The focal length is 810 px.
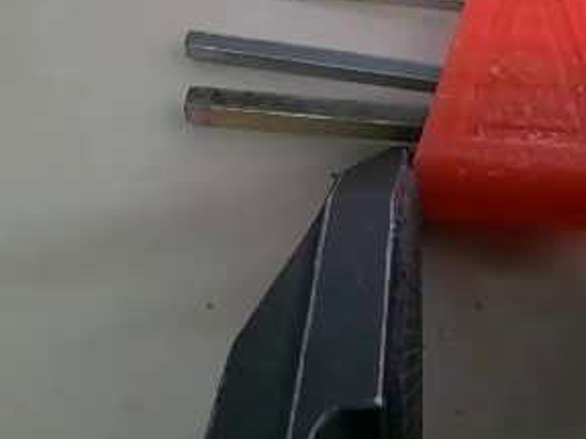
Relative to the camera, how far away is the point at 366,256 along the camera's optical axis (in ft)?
0.234

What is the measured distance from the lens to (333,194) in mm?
83

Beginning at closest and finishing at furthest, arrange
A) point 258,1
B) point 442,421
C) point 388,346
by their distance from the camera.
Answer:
point 388,346 → point 442,421 → point 258,1

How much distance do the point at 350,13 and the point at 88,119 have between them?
41mm

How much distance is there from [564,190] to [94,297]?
0.055 meters

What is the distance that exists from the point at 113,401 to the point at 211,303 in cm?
1.5

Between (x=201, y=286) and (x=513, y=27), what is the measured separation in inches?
2.08

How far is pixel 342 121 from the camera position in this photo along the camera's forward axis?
0.359 ft

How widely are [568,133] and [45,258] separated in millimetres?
63

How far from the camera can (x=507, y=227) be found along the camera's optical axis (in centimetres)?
10.3

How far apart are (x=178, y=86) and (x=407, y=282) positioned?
0.175 ft

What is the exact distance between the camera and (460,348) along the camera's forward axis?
9.3 centimetres

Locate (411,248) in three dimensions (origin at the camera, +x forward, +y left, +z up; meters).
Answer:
(0.082, -0.012, -0.003)

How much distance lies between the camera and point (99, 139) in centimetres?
10.9

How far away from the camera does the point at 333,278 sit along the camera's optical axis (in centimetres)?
7.0

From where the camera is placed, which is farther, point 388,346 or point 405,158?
point 405,158

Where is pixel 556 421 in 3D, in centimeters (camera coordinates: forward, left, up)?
(8.7, -2.9, -2.2)

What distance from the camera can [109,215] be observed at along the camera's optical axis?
10.4cm

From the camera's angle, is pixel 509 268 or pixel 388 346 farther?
pixel 509 268

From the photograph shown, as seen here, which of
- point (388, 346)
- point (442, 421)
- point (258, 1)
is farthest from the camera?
point (258, 1)

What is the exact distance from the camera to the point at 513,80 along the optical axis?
9.8cm

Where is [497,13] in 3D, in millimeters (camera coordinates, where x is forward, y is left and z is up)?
(107, -28, 28)
